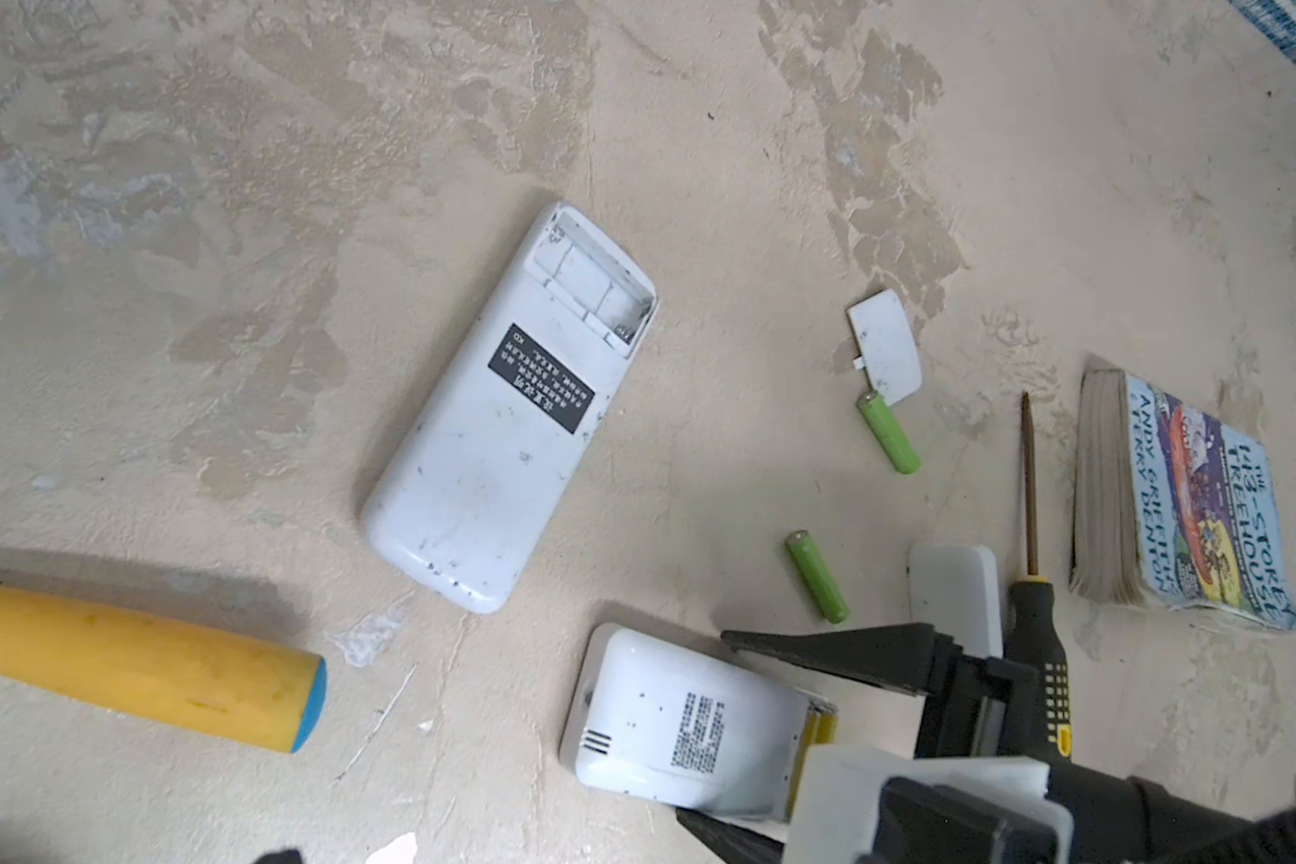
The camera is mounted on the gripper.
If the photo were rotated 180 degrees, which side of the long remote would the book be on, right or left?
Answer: left
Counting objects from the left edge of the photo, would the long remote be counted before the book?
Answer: yes
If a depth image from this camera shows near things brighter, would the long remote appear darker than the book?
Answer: no
